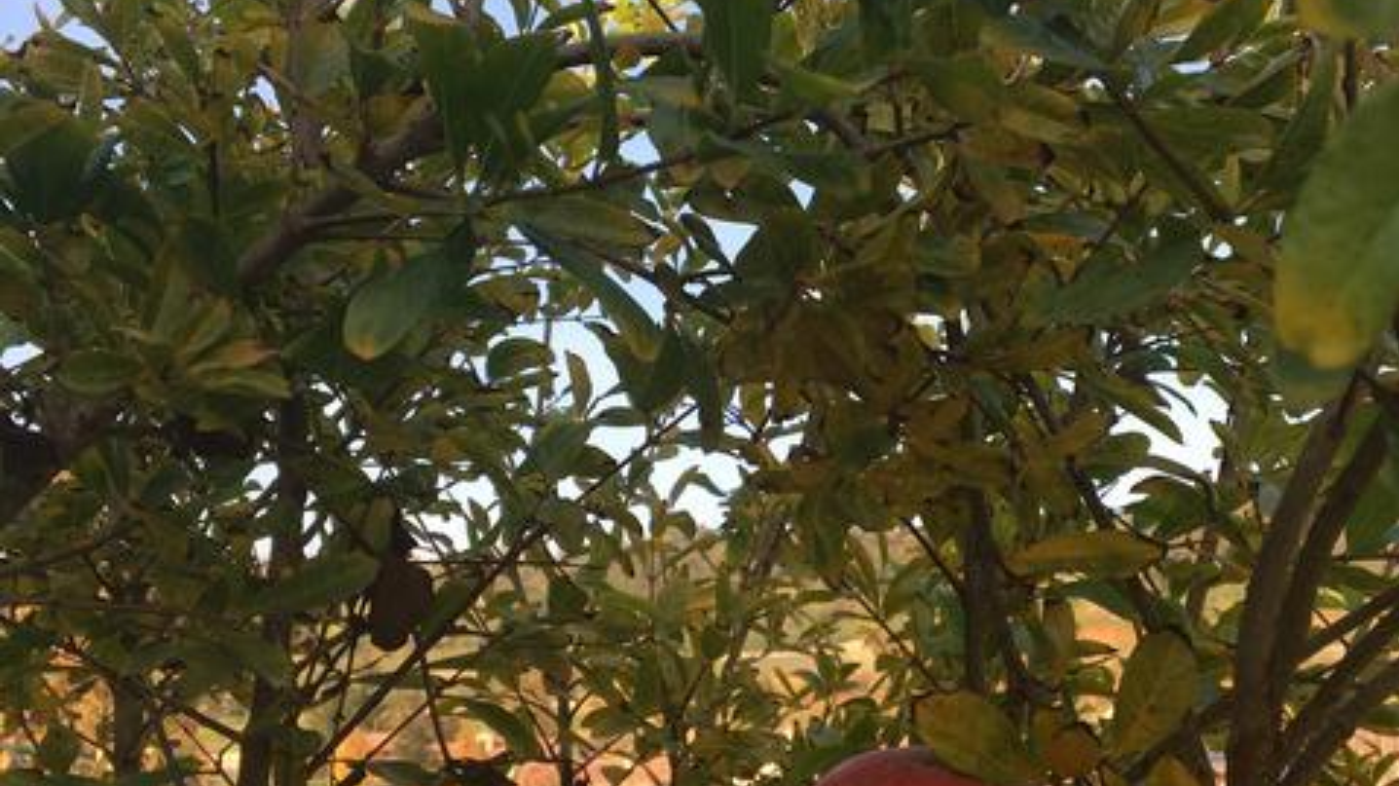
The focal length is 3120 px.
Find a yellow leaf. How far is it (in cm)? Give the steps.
Pixel: (1087, 553)
Edge pixels: (1012, 556), (1160, 550)
Apparent span = sqrt((1160 - 1012)^2 + (556 - 550)^2) = 148 px
Actual span ≈ 3.7 cm
Distance = focal length * actual span / apparent span = 3120 * 3.7 / 148 = 78.0 cm
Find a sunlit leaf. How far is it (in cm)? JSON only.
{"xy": [1397, 197], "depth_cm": 52.5}
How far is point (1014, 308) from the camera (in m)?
0.859
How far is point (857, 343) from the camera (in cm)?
82.6
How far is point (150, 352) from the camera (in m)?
0.877
